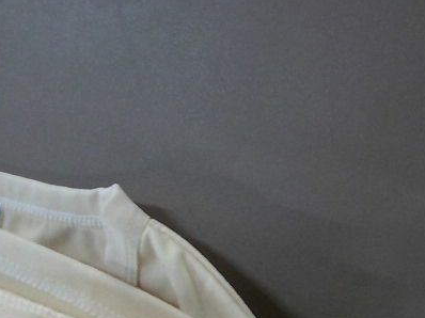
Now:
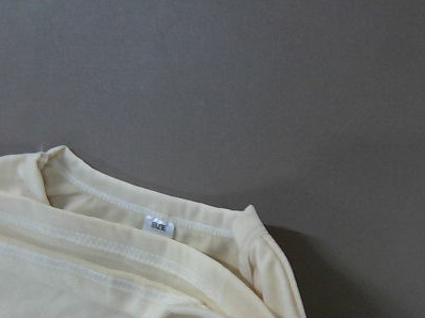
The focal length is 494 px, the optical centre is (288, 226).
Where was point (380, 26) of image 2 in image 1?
out of view
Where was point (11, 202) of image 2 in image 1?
out of view
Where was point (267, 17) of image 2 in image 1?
out of view
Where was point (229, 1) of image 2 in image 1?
out of view
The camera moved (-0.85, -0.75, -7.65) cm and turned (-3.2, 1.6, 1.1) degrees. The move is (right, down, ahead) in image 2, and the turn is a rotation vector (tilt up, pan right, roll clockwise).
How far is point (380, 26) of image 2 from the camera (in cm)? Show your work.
Same point in image 1: out of view, so can't triangulate
Depth by eye ≈ 26.6 cm
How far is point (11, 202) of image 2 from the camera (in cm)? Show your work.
Same point in image 1: out of view, so can't triangulate
Depth by eye ≈ 28.4 cm
